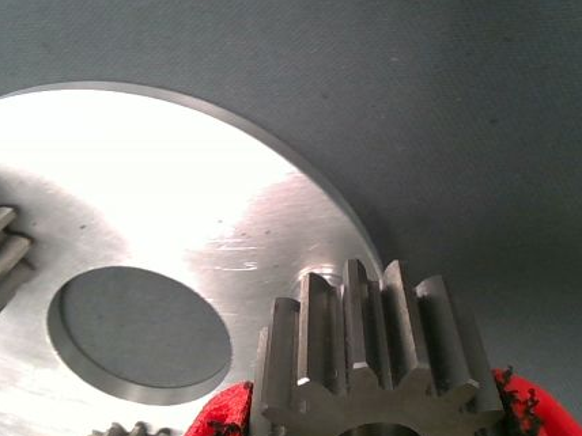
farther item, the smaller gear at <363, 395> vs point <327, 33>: point <327, 33>
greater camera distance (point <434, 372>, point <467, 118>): point <467, 118>
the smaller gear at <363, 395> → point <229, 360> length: 3.4 inches
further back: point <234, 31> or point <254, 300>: point <254, 300>
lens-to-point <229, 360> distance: 6.1 inches
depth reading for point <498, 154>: 4.7 inches
